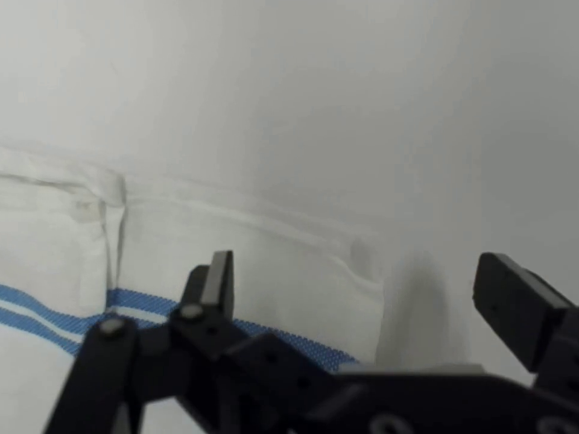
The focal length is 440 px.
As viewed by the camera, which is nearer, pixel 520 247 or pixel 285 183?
pixel 520 247

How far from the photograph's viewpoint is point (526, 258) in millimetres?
184

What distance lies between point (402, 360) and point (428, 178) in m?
0.082

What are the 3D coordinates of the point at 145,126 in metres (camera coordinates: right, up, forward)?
(-0.074, 0.046, 0.223)

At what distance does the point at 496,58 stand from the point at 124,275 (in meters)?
0.201

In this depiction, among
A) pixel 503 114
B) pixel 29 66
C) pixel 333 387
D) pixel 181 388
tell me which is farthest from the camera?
pixel 29 66

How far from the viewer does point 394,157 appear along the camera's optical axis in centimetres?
19.4

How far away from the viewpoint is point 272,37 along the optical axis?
0.203 metres

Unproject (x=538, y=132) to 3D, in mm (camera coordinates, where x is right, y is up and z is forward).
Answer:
(98, 33, 179)

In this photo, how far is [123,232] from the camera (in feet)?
0.757

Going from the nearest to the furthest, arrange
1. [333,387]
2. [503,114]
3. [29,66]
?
[333,387] < [503,114] < [29,66]

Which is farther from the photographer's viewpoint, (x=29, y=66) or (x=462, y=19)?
(x=29, y=66)

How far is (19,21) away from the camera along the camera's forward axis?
0.238 metres

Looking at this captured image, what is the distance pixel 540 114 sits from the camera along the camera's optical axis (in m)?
0.179

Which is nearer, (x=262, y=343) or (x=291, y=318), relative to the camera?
(x=262, y=343)

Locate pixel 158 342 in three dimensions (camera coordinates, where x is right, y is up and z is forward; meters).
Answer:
(-0.033, -0.031, 0.109)

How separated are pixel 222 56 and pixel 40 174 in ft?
0.404

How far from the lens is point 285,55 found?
20.2 cm

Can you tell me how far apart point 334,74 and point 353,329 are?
11.6 cm

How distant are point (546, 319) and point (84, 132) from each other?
22.2cm

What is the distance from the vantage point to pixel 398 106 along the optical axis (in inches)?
7.55

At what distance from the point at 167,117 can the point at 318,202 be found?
87 millimetres

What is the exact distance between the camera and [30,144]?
243 mm
